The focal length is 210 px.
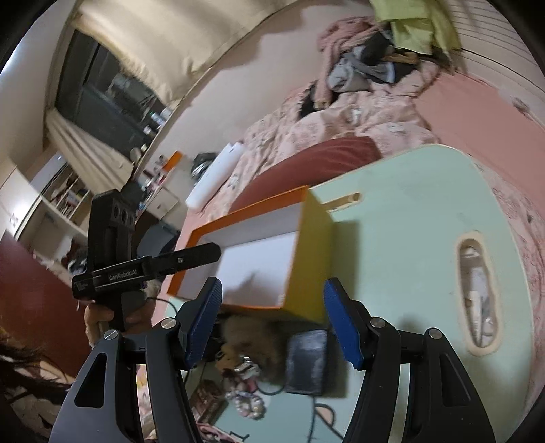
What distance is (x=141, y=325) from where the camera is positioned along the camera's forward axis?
179 mm

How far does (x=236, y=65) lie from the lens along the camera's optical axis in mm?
1005

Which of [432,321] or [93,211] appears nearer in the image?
[432,321]

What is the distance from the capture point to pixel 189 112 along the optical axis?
1287 millimetres

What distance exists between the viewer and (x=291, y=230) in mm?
290

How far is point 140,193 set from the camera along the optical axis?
1836 millimetres

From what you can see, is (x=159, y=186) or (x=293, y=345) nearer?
(x=293, y=345)

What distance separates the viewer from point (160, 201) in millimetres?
1472

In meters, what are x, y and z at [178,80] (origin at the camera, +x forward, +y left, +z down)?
(1.071, 0.625, -1.011)

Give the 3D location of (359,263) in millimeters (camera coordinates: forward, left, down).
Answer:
(202, -92, 36)

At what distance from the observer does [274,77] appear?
3.452 feet

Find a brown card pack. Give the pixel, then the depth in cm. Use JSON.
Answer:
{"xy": [204, 399], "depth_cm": 19.0}

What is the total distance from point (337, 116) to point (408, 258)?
0.459m

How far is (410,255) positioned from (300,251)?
0.351ft

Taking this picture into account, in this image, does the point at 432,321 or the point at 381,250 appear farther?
the point at 381,250

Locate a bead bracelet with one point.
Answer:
(248, 401)

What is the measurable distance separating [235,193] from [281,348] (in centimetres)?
76.1

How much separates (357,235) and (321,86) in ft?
2.591

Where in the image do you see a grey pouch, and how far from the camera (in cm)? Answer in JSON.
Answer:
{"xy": [306, 361], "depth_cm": 14.7}

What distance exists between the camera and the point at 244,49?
3.000ft

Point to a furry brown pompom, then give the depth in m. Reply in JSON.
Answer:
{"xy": [248, 327], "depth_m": 0.193}
